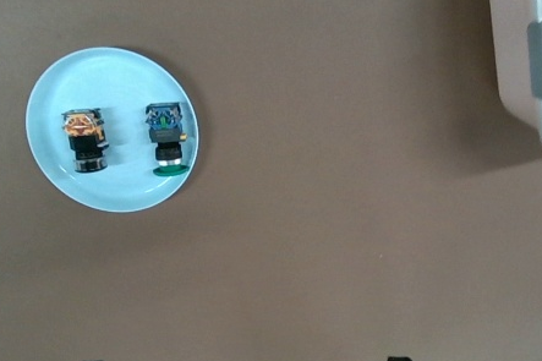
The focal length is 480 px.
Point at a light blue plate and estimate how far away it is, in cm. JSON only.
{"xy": [113, 80], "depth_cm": 51.2}
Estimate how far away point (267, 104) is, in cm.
53.5
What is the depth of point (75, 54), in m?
0.48
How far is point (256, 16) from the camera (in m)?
0.50
